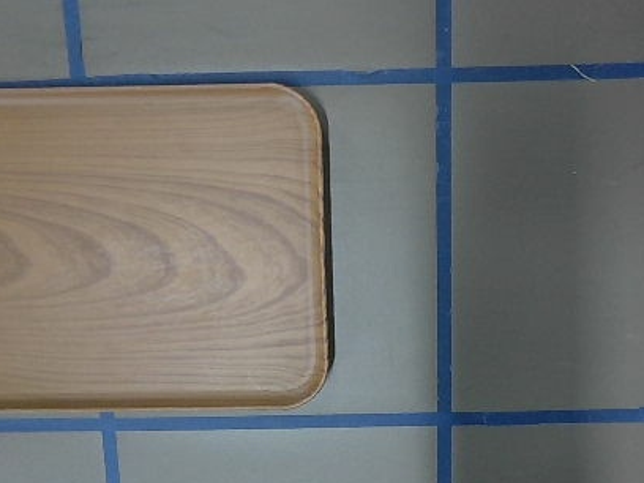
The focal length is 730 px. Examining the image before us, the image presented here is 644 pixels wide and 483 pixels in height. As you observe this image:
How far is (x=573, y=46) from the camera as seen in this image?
470mm

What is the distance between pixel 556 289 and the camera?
49.7cm

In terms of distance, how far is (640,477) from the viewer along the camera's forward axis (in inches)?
20.19

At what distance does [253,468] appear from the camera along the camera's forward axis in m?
0.537

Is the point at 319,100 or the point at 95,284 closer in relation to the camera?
the point at 319,100

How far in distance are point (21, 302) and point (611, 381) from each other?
16.50 inches

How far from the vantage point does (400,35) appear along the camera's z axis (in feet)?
1.573

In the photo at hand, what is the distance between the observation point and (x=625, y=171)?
48.0 centimetres

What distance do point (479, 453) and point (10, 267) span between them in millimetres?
356

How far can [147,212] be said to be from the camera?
1.679 ft

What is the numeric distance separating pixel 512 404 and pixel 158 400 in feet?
0.830

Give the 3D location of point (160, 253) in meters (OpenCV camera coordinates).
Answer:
(-0.111, 0.008, 0.515)

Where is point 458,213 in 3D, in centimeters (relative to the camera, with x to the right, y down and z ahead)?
(9.3, -1.9, 49.4)

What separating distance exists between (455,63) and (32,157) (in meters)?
0.291

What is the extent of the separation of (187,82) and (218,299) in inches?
5.83

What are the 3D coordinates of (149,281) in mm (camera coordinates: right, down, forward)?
(-120, 28, 519)

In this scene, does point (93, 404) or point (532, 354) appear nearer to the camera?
point (532, 354)

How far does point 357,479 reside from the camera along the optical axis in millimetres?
531

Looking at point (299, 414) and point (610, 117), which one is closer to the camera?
point (610, 117)

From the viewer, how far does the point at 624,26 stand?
465 mm

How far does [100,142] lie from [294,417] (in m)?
0.233
